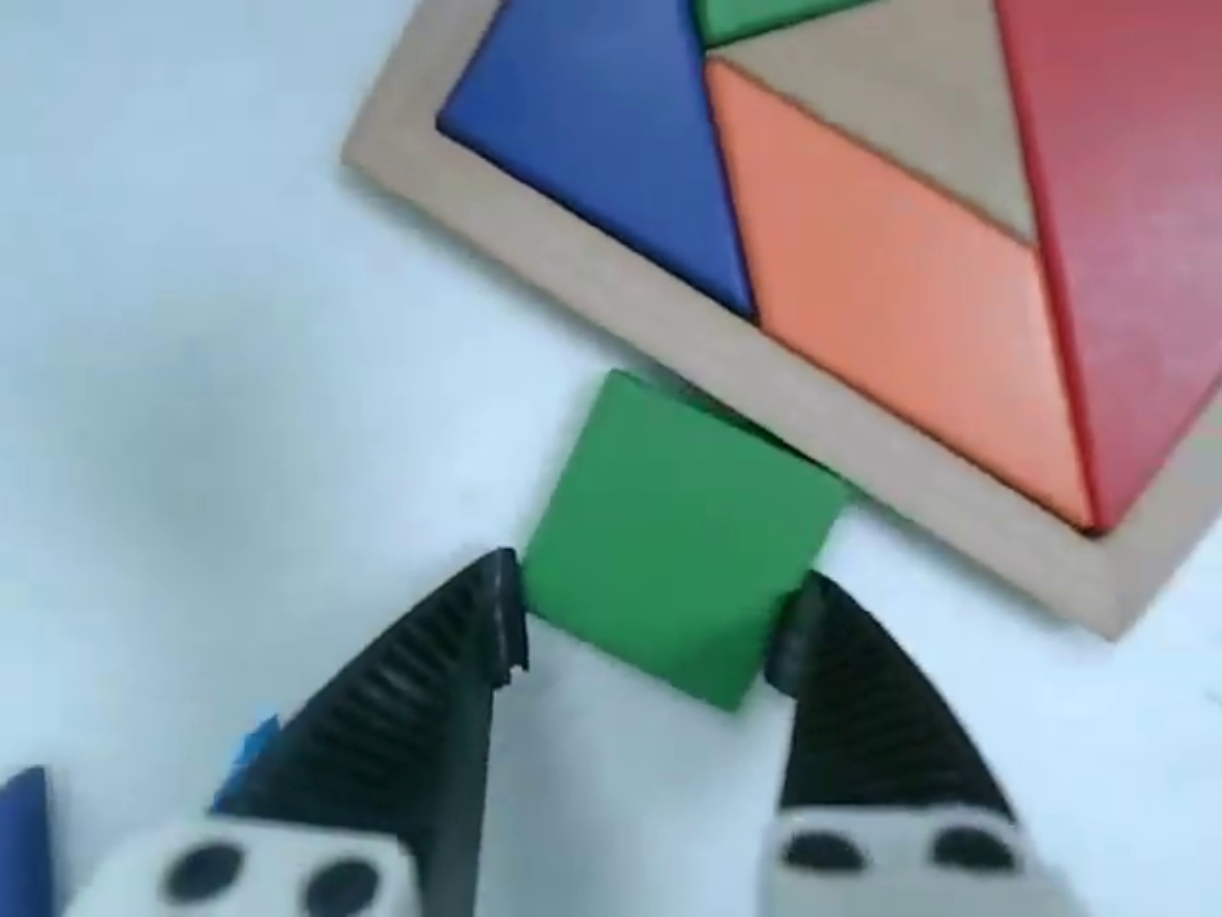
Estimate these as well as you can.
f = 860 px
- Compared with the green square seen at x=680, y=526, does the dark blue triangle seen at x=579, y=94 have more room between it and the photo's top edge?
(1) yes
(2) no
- (2)
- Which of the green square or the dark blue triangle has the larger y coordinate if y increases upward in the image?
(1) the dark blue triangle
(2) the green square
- (1)
